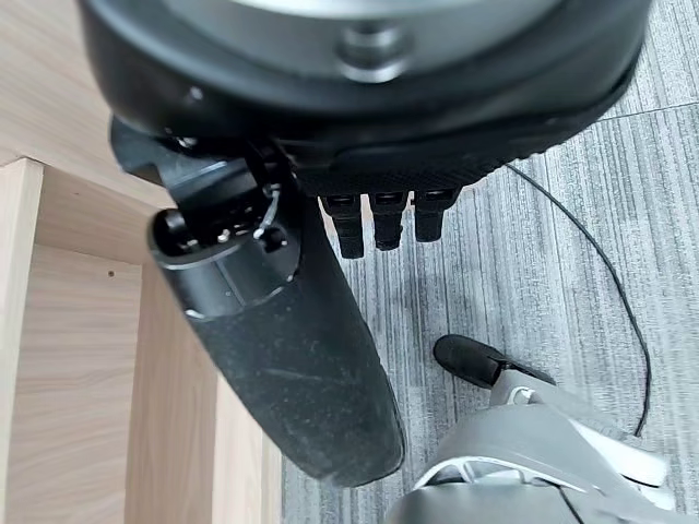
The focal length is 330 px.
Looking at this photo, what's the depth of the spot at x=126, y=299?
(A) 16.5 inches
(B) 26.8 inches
B
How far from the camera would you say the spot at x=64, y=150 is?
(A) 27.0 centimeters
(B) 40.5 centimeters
A
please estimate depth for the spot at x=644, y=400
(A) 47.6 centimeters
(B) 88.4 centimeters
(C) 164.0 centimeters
A
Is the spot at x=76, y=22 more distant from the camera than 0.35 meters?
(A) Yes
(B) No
B
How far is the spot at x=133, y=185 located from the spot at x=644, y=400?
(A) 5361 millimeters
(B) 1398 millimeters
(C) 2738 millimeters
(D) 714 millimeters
D
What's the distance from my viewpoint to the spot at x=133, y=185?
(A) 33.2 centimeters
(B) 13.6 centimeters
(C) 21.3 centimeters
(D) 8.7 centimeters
A
